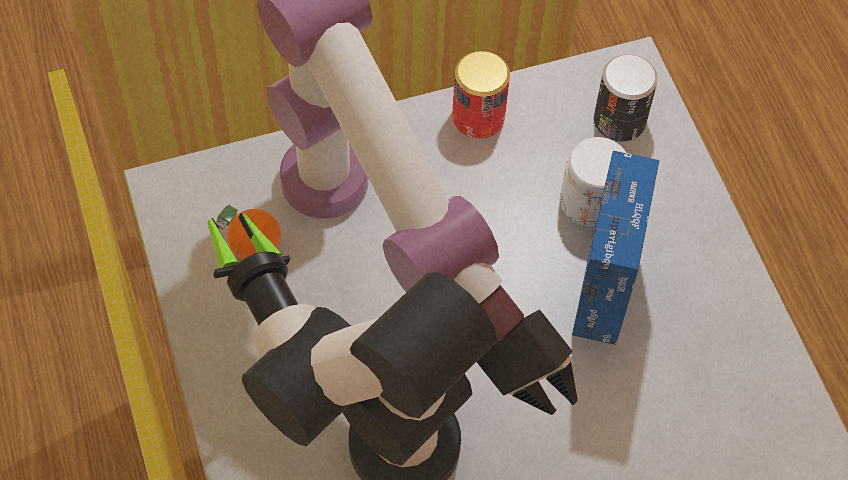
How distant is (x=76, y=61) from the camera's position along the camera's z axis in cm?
302.0

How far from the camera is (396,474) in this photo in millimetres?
1812

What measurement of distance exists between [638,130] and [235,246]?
57.7 centimetres

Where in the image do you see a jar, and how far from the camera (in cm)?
(586, 179), 194.8 cm

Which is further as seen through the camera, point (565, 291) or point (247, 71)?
point (247, 71)

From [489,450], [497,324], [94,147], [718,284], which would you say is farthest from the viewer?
[94,147]

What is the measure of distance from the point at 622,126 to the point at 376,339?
2.196 ft

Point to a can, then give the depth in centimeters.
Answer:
(480,94), 200.4 centimeters

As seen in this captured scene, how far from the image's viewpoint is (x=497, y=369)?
5.707ft

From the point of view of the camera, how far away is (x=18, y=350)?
106.32 inches

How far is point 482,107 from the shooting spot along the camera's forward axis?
2.028m

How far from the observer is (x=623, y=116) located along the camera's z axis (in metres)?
2.043

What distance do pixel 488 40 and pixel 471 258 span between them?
906mm

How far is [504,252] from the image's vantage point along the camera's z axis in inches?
79.07

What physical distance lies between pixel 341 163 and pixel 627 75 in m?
0.401

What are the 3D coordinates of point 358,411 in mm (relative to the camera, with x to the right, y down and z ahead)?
(-74, 193, 1703)

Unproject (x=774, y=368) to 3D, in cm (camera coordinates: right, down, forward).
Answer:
(44.8, 16.4, 193.2)

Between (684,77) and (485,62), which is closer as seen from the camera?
(485,62)

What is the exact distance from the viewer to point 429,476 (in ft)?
5.945
